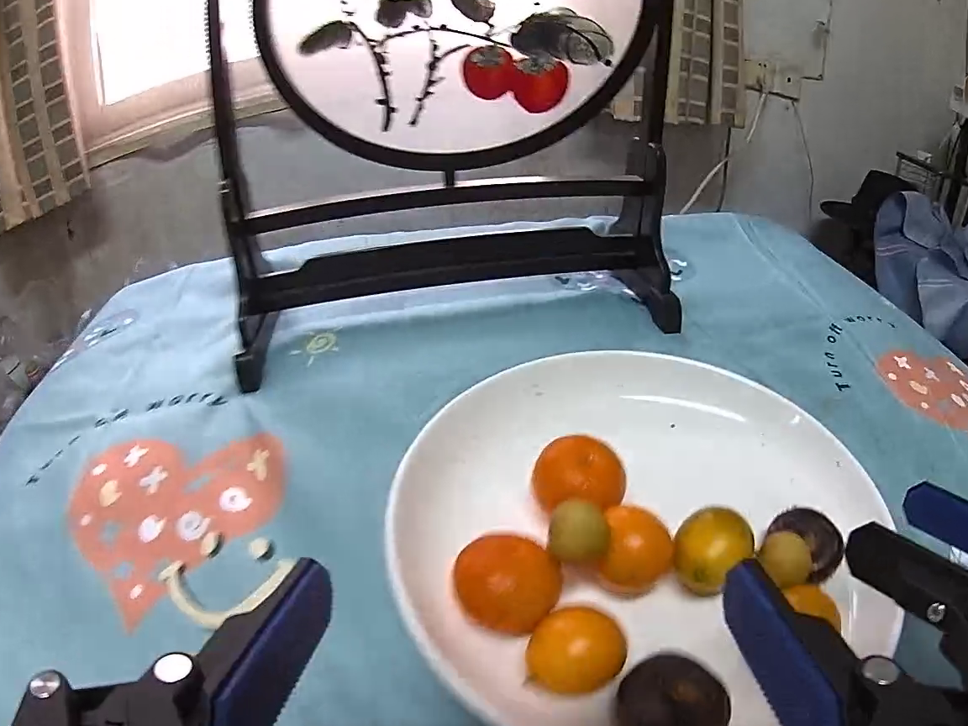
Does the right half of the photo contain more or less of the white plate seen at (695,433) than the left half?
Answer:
More
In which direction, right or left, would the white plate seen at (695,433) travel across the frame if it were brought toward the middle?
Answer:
Left
